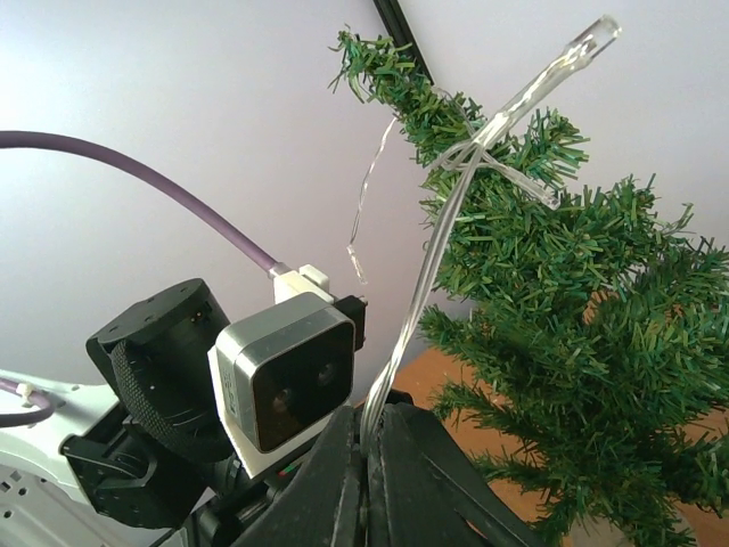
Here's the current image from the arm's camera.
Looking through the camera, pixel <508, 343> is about 25.6 centimetres away.
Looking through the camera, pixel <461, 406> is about 36.8 centimetres away.
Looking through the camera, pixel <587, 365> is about 23.8 centimetres away.
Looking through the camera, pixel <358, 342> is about 17.6 centimetres away.
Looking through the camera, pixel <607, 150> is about 62.8 centimetres away.
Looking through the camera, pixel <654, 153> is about 57.6 centimetres away.
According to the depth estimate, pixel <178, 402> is 20.8 centimetres from the camera.
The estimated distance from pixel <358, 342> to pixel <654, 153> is 58.2 centimetres.
